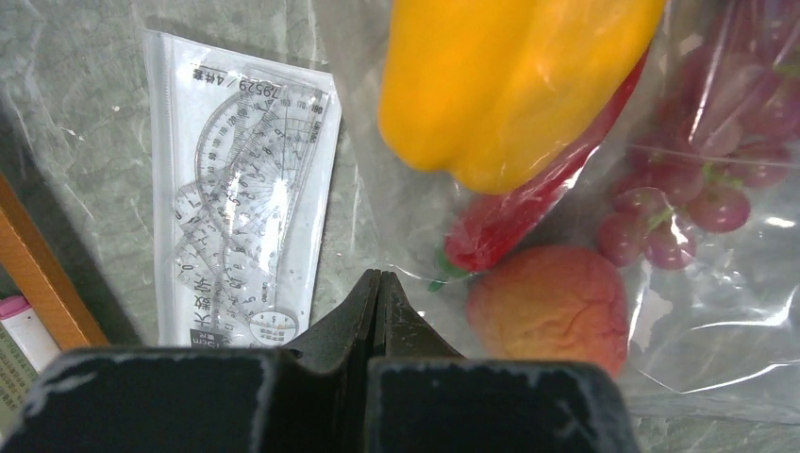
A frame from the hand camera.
Operator: Which of the orange-yellow bell pepper at (507,70) or the peach at (545,306) could the wrist camera touch with a shorter straight move?
Robot: the orange-yellow bell pepper
Operator: Moving sideways at a steady speed, the peach at (545,306) would exit the picture slowest by heading which way, left or right?
Robot: left
Operator: Stretching a string straight from the camera to each, which of the orange-yellow bell pepper at (507,70) or the peach at (545,306) needs less string?
Robot: the orange-yellow bell pepper
